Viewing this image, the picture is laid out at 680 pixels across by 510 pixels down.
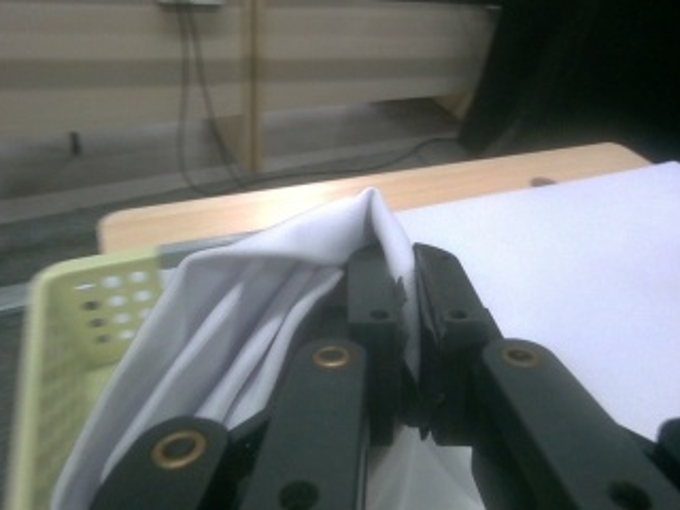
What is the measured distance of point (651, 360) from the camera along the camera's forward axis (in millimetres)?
382

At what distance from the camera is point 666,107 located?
4.019 ft

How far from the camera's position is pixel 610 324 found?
1.340 feet

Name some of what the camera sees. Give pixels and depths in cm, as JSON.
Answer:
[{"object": "cloth", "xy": [351, 226], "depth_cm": 12.3}, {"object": "basket", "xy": [58, 319], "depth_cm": 26.8}]

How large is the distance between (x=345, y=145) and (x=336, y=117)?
23.3 centimetres

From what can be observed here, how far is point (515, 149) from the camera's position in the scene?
1.643 meters

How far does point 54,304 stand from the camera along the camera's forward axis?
266 millimetres

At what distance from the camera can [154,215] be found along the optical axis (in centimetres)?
47.1

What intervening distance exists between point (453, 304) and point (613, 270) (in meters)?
0.467

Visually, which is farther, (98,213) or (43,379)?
(98,213)

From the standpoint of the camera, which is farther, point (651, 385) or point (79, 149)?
point (79, 149)

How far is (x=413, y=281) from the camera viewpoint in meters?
0.096

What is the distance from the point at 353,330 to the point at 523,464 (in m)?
0.034

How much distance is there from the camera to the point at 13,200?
53.94 inches

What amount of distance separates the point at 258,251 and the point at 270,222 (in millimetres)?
371

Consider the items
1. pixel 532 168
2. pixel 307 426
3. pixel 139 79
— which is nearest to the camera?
pixel 307 426

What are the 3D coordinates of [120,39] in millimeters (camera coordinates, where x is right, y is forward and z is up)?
(-563, 1194, 553)

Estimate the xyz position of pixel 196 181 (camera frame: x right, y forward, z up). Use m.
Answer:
(-0.479, 1.560, 0.245)
